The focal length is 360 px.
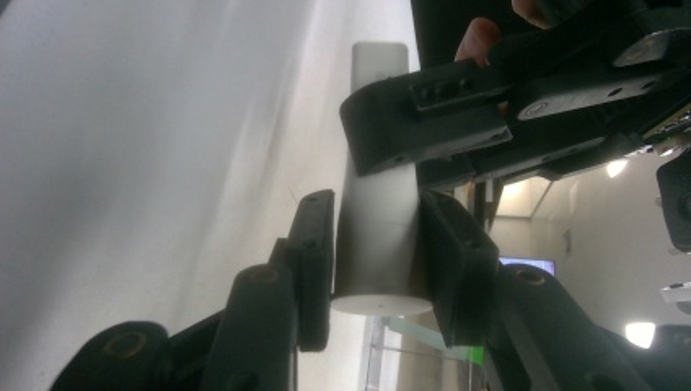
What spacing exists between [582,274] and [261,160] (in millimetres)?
3334

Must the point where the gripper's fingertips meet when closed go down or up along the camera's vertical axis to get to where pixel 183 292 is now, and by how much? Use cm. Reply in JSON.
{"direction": "down", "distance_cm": 2.2}

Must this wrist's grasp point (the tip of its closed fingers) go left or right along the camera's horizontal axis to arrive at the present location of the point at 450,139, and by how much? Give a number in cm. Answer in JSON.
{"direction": "right", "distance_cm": 1.8}

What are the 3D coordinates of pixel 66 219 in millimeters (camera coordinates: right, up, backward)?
(-56, -5, -71)

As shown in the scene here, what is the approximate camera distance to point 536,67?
0.082m

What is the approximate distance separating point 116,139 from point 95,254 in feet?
0.086

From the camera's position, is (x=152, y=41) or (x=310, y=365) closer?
(x=152, y=41)

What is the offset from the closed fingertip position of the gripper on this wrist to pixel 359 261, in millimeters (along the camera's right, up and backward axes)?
(-6, -8, 35)

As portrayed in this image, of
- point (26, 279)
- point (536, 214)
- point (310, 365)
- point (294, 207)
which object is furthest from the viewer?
point (536, 214)

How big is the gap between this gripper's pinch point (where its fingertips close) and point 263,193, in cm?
5.1

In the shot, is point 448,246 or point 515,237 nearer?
point 448,246

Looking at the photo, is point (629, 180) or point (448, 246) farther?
point (629, 180)

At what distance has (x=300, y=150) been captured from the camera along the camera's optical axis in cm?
17.2

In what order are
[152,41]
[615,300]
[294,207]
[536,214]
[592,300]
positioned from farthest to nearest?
[536,214] → [592,300] → [615,300] → [294,207] → [152,41]

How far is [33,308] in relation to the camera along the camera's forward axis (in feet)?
0.217

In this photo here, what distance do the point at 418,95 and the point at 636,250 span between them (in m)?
2.995

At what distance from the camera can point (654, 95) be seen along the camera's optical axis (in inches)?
4.18

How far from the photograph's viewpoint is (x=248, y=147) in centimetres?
13.1

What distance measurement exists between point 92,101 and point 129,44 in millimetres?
18

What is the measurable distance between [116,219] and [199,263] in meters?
0.032

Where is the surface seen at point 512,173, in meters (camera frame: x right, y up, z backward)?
(0.067, 0.009, -0.140)

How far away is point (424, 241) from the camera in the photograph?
0.084 meters

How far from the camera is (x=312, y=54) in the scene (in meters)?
0.180

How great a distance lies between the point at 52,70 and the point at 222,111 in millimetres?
51

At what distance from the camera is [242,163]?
0.127 metres

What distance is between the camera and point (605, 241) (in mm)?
2638

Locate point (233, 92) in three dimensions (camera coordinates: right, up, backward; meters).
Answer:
(-0.038, 0.035, -0.121)
